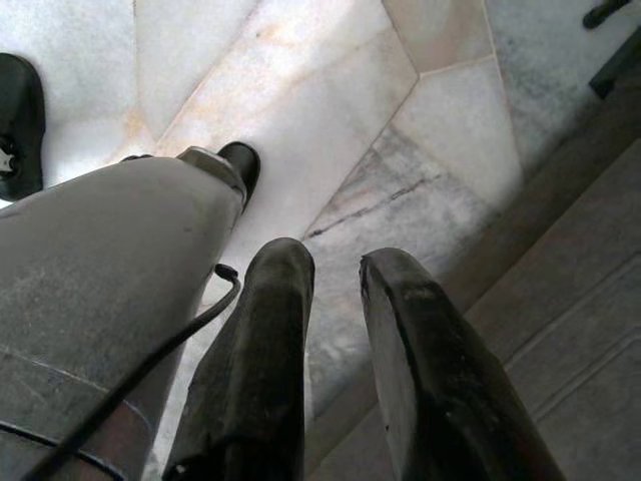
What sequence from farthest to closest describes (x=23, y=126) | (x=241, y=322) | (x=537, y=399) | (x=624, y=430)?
(x=23, y=126) > (x=537, y=399) > (x=624, y=430) > (x=241, y=322)

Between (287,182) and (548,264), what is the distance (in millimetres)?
375

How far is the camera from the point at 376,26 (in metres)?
0.583

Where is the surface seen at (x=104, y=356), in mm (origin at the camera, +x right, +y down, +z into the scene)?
(-56, 33, 107)

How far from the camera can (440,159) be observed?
0.647m

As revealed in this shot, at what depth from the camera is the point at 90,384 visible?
10.1 cm

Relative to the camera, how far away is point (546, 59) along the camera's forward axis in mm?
615

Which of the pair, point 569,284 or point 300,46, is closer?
point 569,284

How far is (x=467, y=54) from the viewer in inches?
23.76

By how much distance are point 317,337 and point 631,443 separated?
0.467 meters

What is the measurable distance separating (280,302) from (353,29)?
23.54 inches

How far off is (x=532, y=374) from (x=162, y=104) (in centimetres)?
57.4

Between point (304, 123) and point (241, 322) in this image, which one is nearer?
point (241, 322)

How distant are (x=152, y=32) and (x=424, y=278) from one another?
1.999 ft

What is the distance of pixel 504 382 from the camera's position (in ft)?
0.200

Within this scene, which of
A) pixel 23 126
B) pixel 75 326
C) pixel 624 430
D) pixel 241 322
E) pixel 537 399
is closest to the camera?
pixel 241 322

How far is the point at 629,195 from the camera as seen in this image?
1.330ft

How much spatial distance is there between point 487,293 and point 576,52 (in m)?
0.409

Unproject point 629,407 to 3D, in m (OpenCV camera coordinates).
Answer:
(0.251, 0.141, 0.323)

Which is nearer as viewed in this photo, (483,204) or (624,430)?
(624,430)

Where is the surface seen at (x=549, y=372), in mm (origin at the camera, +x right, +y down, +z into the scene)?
(218, 131, 377)

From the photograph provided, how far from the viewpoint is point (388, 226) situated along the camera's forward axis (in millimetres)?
669

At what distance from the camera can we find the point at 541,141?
652 millimetres
